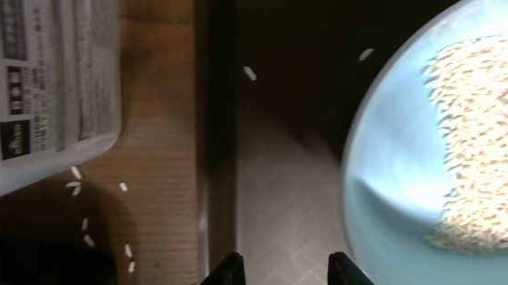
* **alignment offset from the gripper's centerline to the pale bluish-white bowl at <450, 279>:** 0.083 meters to the right, 0.044 meters down
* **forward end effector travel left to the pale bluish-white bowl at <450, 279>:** 0.035 meters
